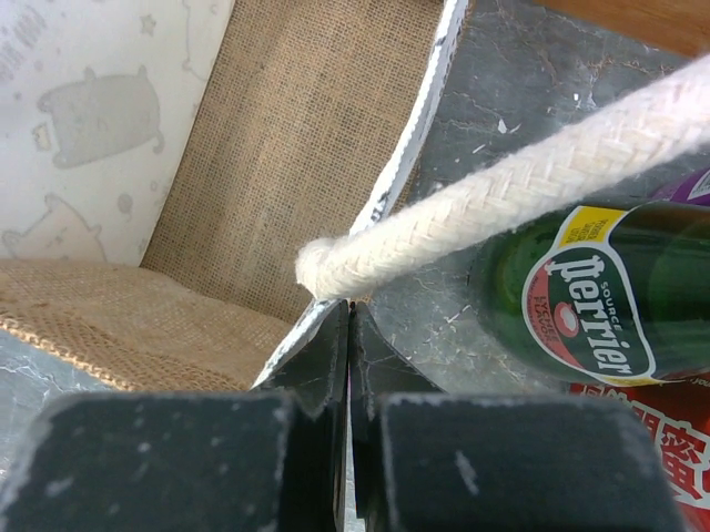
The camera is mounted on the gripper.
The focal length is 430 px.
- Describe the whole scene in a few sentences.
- A dark gripper at the bottom of the view is closed at the tip of a thick, cream braided rope that runs to the upper right. To the left are a coarse brown woven fabric with a white edge and a pale sheet printed with cartoon animals. A green Perrier bottle lies on a grey marbled surface at the right, with a red package below it and part of a purple item above it.
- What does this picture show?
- It shows a gripper's jaws at the end of a braided cream rope, with woven brown fabric on one side and a Perrier bottle on the other.
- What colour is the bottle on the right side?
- Dark green
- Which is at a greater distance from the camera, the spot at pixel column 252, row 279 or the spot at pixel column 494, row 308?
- The spot at pixel column 252, row 279.
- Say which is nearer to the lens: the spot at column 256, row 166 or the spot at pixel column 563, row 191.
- The spot at pixel column 563, row 191.
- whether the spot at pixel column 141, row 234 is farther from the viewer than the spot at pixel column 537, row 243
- Yes.
